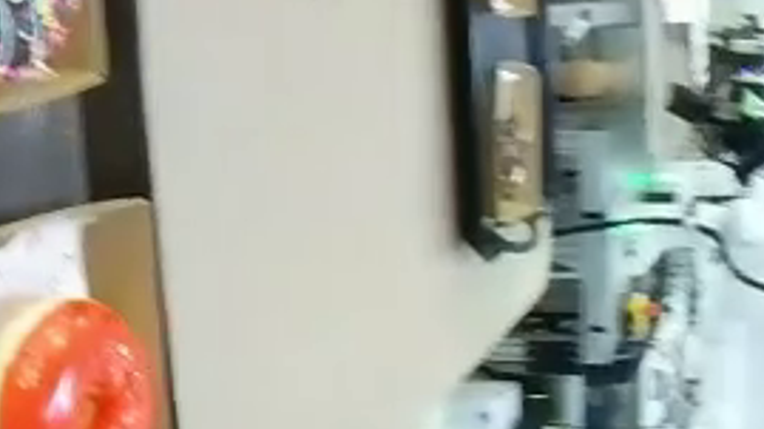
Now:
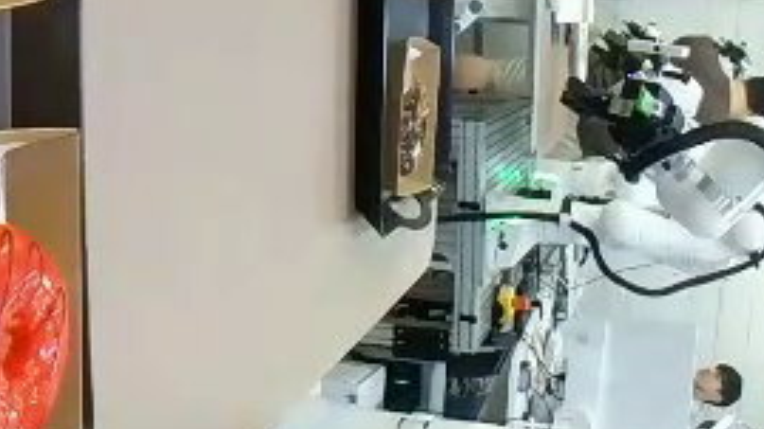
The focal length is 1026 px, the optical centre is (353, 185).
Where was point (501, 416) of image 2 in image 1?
[634, 425]
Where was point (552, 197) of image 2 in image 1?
[677, 199]
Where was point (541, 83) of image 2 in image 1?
[657, 86]
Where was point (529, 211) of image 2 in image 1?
[652, 217]
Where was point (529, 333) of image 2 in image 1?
[660, 340]
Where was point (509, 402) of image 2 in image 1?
[642, 410]
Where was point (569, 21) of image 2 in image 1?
[682, 20]
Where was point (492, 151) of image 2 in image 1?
[613, 158]
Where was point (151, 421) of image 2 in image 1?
out of view
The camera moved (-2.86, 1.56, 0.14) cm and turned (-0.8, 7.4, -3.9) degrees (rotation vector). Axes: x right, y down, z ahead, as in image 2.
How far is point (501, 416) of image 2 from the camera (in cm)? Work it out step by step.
Same point in image 1: (634, 425)
Lens distortion: too large to triangulate
Depth by eye ≈ 263.5 cm
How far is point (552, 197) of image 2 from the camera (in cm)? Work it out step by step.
Same point in image 1: (677, 199)
Lens distortion: too large to triangulate
Depth by eye ≈ 284.7 cm
